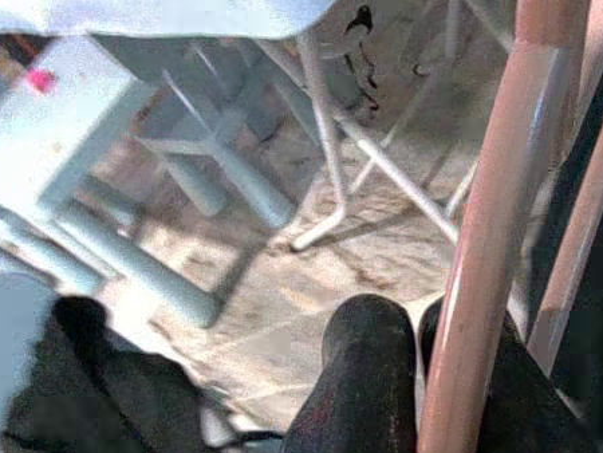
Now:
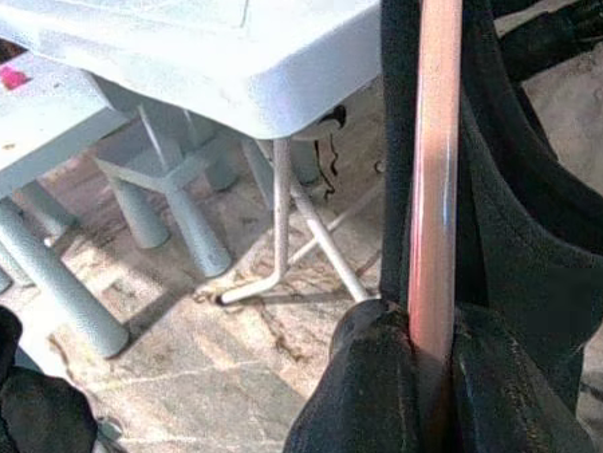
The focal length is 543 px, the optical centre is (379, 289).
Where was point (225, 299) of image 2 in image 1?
[298, 246]
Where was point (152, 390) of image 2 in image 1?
[252, 348]
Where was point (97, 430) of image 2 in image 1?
[201, 397]
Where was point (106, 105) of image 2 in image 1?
[131, 77]
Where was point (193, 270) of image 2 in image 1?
[260, 225]
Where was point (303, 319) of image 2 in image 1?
[378, 247]
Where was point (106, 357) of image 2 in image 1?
[203, 326]
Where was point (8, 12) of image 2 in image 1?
[2, 0]
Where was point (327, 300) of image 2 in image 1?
[398, 223]
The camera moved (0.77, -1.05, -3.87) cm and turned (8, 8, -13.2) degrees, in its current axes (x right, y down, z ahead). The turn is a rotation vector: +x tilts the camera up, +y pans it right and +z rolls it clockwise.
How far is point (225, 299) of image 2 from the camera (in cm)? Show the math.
Same point in image 1: (298, 246)
Lens distortion: small
Without the rotation = (298, 246) rotated by (-8, -8, 13.2) degrees = (223, 295)
Shift in y = 295 - 299 = -4 px, too small to triangulate
Depth by eye ≈ 122.1 cm
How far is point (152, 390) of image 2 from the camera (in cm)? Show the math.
Same point in image 1: (252, 348)
Lens distortion: small
Without the rotation = (252, 348) rotated by (-8, -8, 13.2) degrees = (145, 388)
Shift in x = 145 - 152 = -7 px, too small to triangulate
Depth by eye ≈ 111.5 cm
